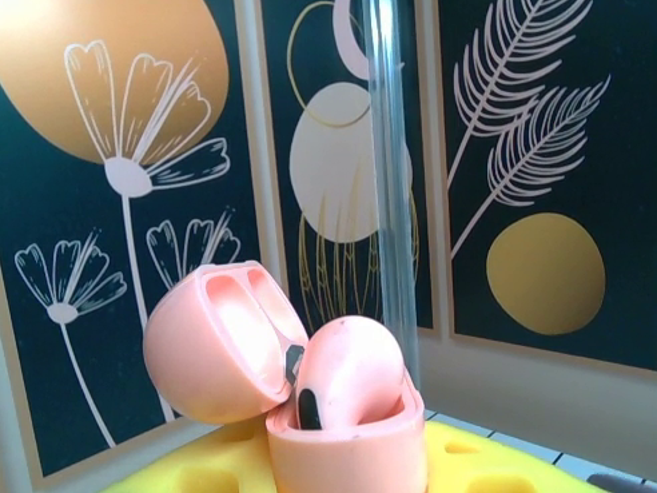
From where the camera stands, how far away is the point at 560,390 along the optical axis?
76.1 centimetres

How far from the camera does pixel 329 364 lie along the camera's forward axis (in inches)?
2.79

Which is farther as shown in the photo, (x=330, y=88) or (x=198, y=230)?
(x=330, y=88)

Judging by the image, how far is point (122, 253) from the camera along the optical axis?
1.959ft

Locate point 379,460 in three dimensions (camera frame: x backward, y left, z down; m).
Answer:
(-0.061, -0.006, 0.025)

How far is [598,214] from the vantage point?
0.68 m

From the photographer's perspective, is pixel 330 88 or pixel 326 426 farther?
pixel 330 88

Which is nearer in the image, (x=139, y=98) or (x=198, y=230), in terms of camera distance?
(x=139, y=98)

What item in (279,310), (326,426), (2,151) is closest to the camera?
(326,426)

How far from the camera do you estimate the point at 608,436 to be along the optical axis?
0.72m

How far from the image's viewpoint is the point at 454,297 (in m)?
0.87

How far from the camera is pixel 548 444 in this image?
2.574 feet

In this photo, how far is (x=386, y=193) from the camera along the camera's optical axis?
89.9 cm

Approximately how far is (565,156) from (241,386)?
72.5cm

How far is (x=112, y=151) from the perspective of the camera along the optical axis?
58.4cm

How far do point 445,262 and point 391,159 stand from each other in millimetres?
193

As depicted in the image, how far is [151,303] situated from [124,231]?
0.295 ft

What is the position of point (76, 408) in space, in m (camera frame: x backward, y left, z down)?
(-0.570, 0.269, 0.173)

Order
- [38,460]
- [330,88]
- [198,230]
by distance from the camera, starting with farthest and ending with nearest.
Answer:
1. [330,88]
2. [198,230]
3. [38,460]

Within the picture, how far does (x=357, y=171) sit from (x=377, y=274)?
18.2 cm

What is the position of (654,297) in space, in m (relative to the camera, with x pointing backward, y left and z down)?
(-0.651, -0.416, 0.065)

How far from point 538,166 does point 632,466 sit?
1.422 feet

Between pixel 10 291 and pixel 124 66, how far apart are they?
0.27m
